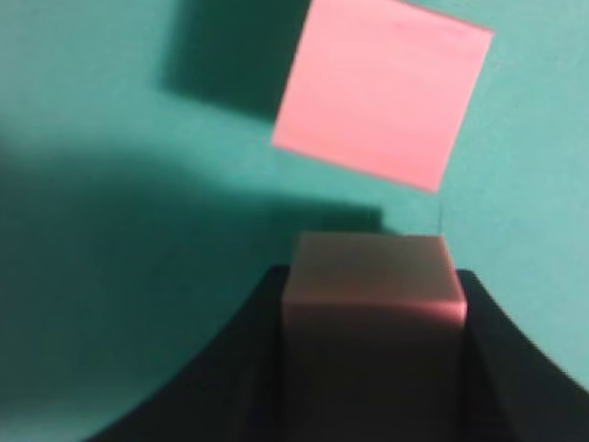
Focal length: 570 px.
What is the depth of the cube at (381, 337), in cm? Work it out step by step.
True size ≈ 3.0 cm
Endpoints: (282, 337), (462, 337)
Size in pixels = 462 − 282 = 180 px
Distance = focal length × true size ÷ size in pixels = 570 × 3.0 ÷ 180 = 9.5 cm
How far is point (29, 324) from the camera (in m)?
0.131
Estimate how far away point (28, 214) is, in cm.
12.6
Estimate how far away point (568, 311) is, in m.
0.141
